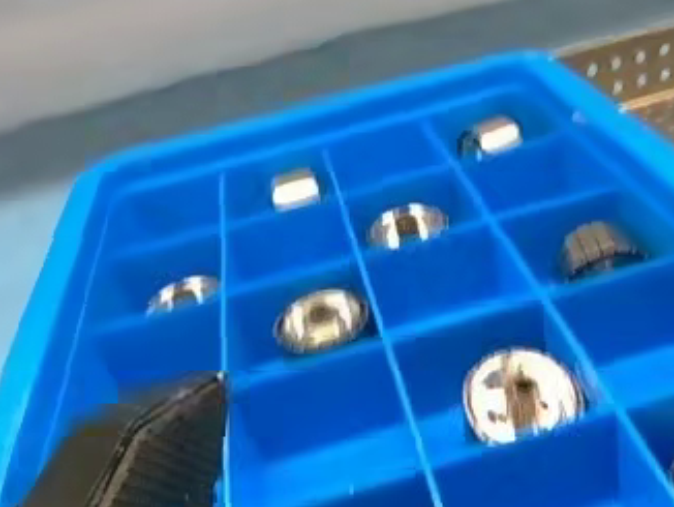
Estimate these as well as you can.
Q1. Given pixel (457, 81) and pixel (641, 404), return the one closer to the camera.
(A) pixel (457, 81) (B) pixel (641, 404)
A1. (B) pixel (641, 404)

Q2. Who's farther from the camera here, pixel (472, 290) or pixel (548, 365)?
(A) pixel (472, 290) (B) pixel (548, 365)
A2. (A) pixel (472, 290)

Q3. How far is pixel (294, 38) from pixel (501, 476)?
(A) 173.5 cm (B) 91.9 cm (C) 25.8 cm (D) 48.7 cm
A3. (D) 48.7 cm

Q4. At what distance from the camera does pixel (294, 38) appear?
(A) 37.0 cm (B) 108.9 cm (C) 63.4 cm
A4. (C) 63.4 cm

